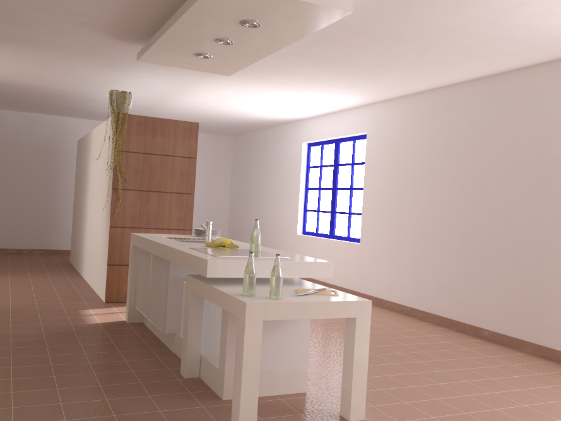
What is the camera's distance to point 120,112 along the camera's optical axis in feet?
18.9

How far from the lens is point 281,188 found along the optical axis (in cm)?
932

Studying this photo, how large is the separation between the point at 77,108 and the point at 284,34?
231 inches

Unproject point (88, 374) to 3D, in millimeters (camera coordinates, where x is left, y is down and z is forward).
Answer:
(1202, 1024, 3472)

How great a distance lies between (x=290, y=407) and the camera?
10.4 feet

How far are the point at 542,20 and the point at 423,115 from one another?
2419 mm

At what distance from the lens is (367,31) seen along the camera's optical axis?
4285 mm

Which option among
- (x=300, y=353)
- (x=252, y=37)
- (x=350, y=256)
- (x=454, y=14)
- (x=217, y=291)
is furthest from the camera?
(x=350, y=256)

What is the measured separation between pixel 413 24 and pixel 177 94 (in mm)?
3920

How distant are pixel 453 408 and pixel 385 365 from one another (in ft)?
2.88

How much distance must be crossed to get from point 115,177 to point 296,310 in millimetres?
3587

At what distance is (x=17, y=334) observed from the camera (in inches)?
170

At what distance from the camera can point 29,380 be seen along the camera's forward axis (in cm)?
328

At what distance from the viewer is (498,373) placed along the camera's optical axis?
4154 mm

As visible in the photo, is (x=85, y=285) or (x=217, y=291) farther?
(x=85, y=285)

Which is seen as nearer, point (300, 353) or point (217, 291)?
point (217, 291)

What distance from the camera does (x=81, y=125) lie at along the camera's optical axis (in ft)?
33.1

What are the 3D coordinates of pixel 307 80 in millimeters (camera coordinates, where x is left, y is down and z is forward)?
(-291, -1401, 6023)

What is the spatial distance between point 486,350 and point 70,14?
4.38 metres

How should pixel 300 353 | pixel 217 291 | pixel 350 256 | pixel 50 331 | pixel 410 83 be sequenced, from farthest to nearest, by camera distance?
1. pixel 350 256
2. pixel 410 83
3. pixel 50 331
4. pixel 300 353
5. pixel 217 291

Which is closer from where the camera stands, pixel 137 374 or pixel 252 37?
pixel 137 374

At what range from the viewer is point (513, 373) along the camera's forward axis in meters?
4.19

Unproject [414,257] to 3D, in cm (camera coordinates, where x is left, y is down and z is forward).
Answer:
(-148, 52, 626)
